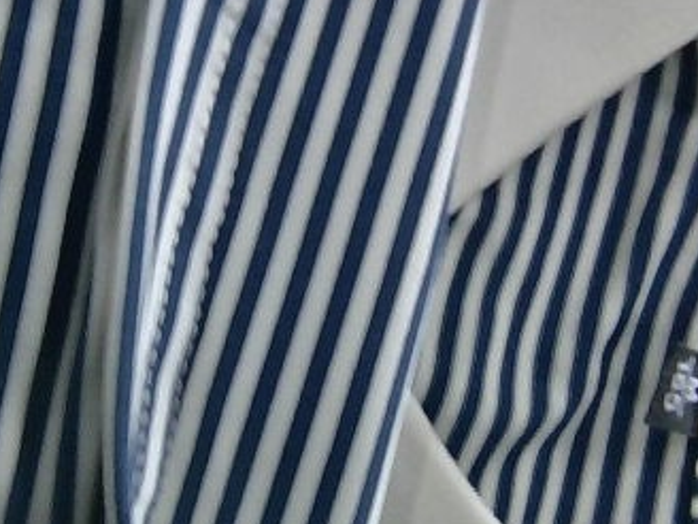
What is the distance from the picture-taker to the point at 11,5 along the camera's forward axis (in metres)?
0.131

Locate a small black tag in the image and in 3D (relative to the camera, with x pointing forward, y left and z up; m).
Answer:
(675, 393), at (0.166, -0.054, -0.022)

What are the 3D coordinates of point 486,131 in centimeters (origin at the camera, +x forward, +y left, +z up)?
(15.7, -2.1, 2.0)

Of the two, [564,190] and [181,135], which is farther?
[564,190]

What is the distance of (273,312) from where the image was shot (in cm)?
13.9

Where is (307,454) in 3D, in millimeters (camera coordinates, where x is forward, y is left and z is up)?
(139, 6, -27)

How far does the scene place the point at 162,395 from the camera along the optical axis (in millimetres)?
132

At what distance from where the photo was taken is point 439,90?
0.481ft

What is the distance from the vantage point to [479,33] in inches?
6.19

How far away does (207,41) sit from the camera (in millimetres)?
136

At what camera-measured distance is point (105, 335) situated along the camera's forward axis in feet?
0.424

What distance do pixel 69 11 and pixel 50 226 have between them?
29 mm

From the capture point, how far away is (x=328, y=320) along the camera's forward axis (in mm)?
140

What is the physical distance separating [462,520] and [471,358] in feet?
0.085

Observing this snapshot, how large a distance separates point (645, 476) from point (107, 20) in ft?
0.376

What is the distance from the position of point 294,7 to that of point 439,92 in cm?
2.4

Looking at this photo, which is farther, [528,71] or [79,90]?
[528,71]

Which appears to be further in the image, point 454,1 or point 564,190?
point 564,190
